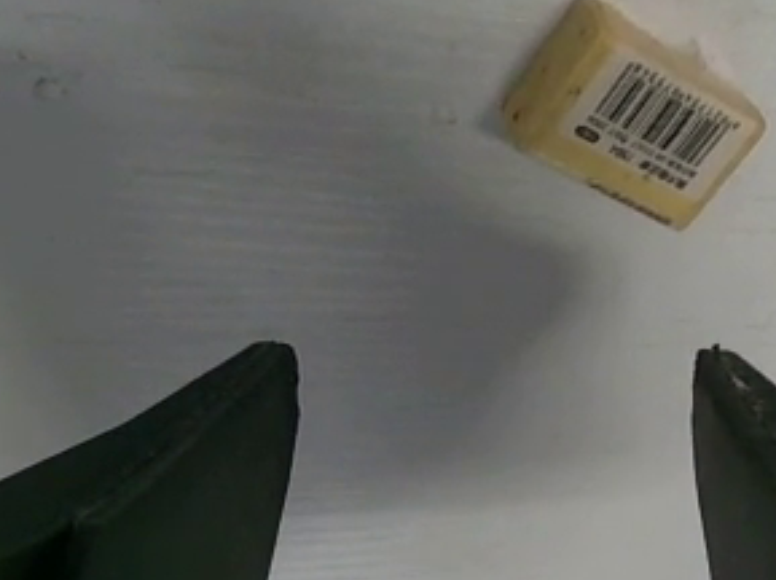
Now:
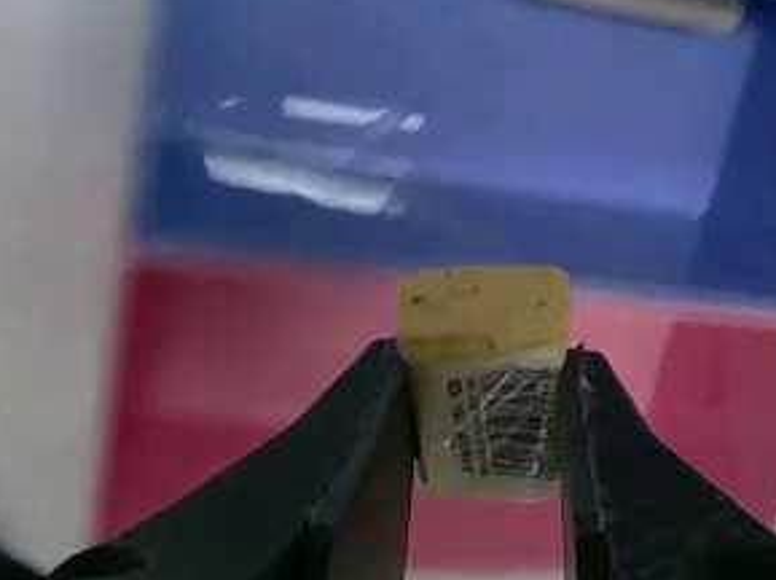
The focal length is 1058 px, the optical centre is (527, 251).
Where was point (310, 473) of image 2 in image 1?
on the gripper
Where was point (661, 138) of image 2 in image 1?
out of view
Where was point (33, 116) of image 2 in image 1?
out of view
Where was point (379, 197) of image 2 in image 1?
out of view
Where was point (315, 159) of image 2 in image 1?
out of view
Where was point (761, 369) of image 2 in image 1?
out of view
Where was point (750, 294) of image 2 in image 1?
out of view
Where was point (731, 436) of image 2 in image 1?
out of view
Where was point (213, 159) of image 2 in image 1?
out of view
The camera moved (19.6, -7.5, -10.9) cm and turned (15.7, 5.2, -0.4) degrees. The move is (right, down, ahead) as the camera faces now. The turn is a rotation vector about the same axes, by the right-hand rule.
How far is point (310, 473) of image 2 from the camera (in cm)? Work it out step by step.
Match in image 1: it moves with the camera, so can't triangulate
Depth ≈ 9.6 cm
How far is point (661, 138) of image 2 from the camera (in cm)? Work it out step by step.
Match in image 1: out of view, so can't triangulate
Depth ≈ 29.9 cm
